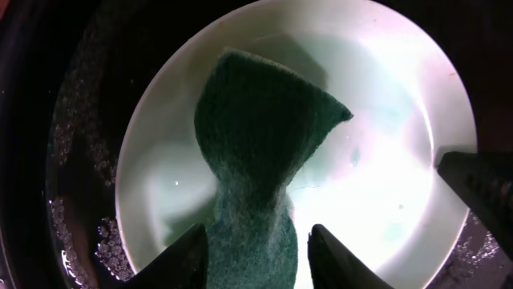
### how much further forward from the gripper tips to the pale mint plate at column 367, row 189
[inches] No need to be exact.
2 in

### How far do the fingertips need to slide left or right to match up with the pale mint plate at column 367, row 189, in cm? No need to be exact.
7 cm to the right

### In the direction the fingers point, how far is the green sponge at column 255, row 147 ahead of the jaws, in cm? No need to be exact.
1 cm

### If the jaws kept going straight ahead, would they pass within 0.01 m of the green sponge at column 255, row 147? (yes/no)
No

